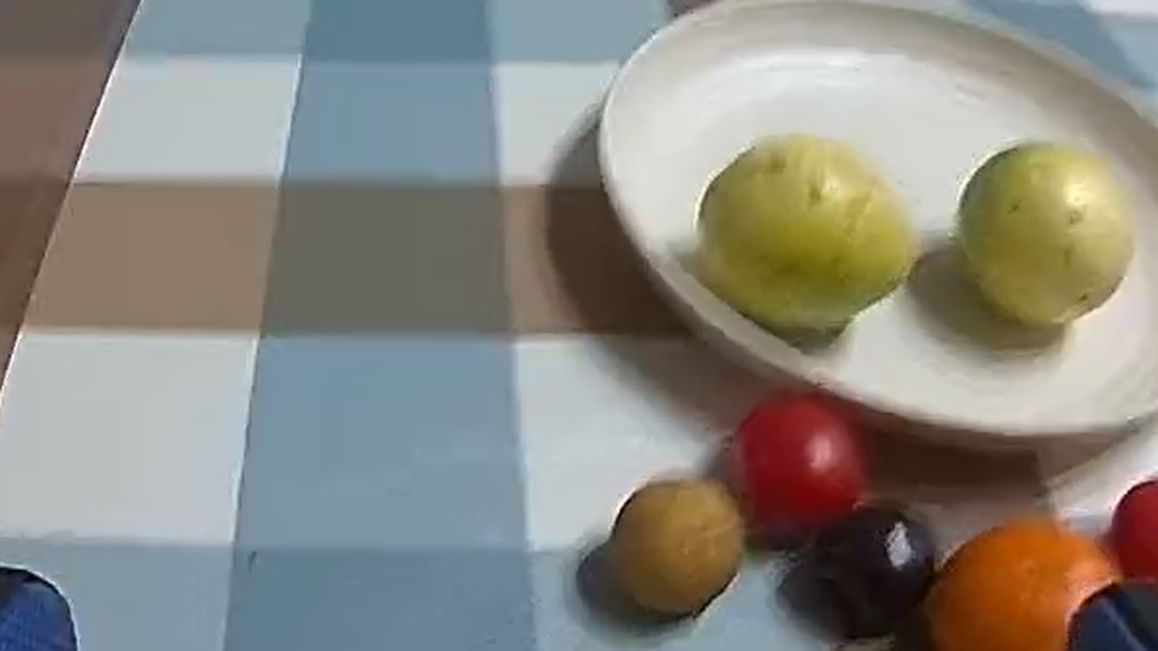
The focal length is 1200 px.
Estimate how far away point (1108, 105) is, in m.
0.47
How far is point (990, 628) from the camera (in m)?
0.27
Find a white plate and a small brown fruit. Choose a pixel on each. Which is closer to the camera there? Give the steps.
White plate: at (907, 84), depth ≈ 49.6 cm
Small brown fruit: at (680, 529), depth ≈ 29.1 cm
Depths: 29.1 < 49.6
Closer to the camera: small brown fruit
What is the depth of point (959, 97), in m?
0.49
